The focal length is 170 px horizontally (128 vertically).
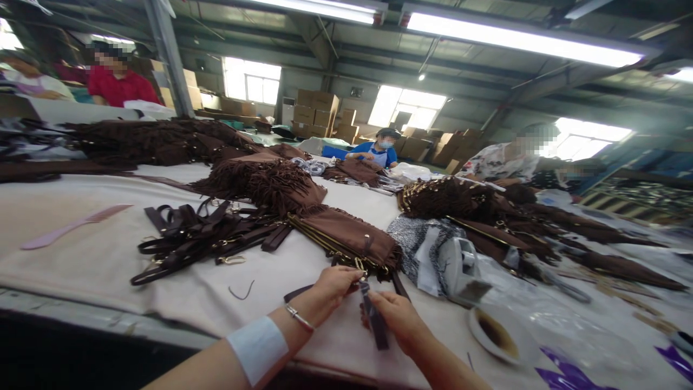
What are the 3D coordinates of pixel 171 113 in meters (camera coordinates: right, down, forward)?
(-1.472, -0.931, 1.432)

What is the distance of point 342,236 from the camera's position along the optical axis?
492 mm

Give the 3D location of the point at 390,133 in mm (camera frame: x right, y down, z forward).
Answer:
(438, -773, 1575)

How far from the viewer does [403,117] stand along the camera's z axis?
5927 millimetres

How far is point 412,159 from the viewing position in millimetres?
7191

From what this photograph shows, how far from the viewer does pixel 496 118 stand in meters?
6.272

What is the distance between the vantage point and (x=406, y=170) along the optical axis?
143.8cm

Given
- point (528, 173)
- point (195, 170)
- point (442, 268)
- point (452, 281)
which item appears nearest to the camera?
point (452, 281)

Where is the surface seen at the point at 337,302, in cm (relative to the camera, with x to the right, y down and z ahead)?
(-1.1, 26.3, 31.0)

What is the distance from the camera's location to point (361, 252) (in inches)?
17.28

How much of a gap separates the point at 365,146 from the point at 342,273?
1.707m

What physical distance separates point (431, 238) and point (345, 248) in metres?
0.332

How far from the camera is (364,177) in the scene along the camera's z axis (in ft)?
3.717

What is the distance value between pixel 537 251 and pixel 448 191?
0.473 m

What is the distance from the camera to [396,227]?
680 mm

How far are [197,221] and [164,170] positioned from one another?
0.587 meters

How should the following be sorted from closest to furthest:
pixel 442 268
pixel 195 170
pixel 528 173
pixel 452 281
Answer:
pixel 452 281 < pixel 442 268 < pixel 195 170 < pixel 528 173

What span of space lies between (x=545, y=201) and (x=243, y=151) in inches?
102.77

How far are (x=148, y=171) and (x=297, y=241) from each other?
33.36 inches

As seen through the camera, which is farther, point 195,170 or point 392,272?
point 195,170

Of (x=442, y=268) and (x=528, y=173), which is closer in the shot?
(x=442, y=268)

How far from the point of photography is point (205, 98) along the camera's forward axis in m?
6.786

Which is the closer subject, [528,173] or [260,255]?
[260,255]
